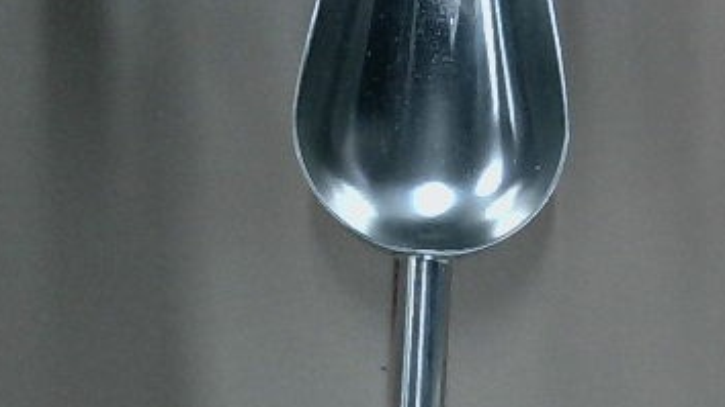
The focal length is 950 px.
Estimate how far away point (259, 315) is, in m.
0.370
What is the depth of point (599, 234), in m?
0.378
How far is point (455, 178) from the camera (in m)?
0.340
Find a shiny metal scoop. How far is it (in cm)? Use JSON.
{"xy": [431, 78], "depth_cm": 33.9}
